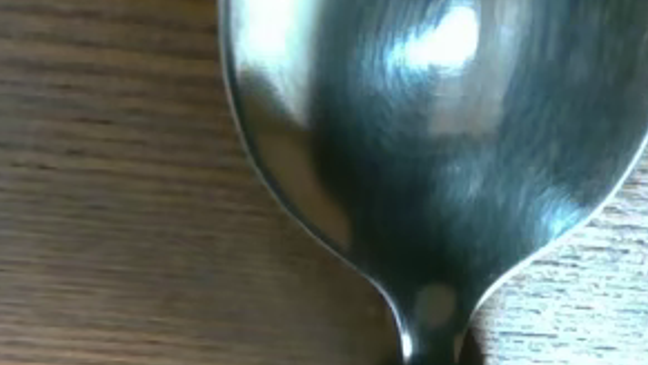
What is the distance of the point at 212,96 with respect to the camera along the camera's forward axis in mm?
80

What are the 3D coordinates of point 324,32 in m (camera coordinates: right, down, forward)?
(0.000, -0.015, 0.074)

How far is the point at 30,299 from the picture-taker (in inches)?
3.72

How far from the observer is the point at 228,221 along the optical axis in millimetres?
87

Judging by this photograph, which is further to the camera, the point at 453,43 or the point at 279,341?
the point at 279,341

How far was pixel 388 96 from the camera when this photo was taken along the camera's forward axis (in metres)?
0.076

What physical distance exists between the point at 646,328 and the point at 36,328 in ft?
0.253

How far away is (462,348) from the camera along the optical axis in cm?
9.0

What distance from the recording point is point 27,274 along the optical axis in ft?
0.304

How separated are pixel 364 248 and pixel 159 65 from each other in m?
0.030

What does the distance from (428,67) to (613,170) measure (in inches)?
0.95

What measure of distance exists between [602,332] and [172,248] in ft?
0.179

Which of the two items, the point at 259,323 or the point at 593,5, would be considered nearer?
the point at 593,5

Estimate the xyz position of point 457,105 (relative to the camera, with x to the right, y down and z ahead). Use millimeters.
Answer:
(14, -8, 75)

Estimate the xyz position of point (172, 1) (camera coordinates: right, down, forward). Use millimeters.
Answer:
(-15, -19, 75)

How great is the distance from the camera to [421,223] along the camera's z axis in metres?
0.082

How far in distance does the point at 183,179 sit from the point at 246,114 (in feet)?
0.039

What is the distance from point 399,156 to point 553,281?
0.026 m

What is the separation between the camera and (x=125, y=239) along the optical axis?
89 mm

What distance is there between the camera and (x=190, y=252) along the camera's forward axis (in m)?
0.089
